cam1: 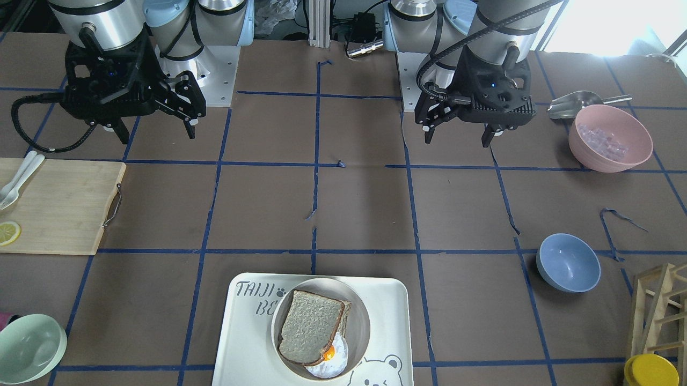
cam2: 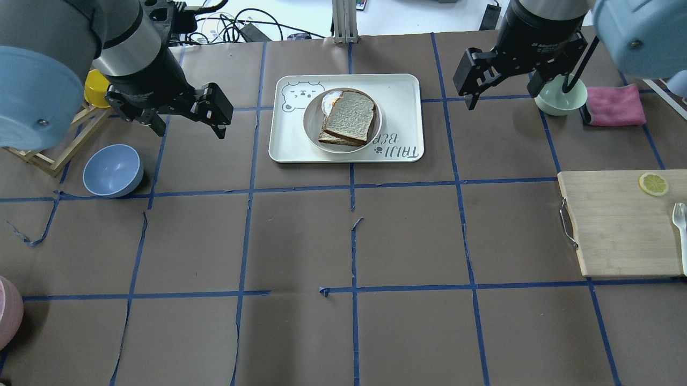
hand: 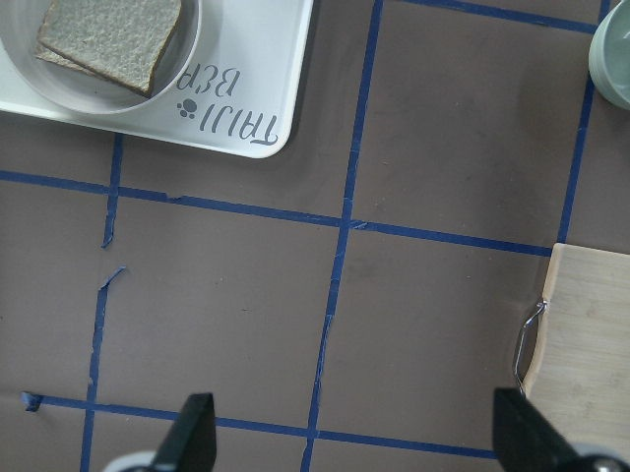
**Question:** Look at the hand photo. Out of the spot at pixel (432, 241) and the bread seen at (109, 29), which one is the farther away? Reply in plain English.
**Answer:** Comparing the bread seen at (109, 29) and the spot at pixel (432, 241), the more distant object is the spot at pixel (432, 241).

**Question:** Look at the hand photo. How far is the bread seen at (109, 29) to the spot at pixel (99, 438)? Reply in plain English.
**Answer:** The straight-line distance between the bread seen at (109, 29) and the spot at pixel (99, 438) is 425 millimeters.

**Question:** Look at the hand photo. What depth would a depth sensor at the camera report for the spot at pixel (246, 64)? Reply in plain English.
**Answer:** The spot at pixel (246, 64) sits 467 millimeters from the camera.

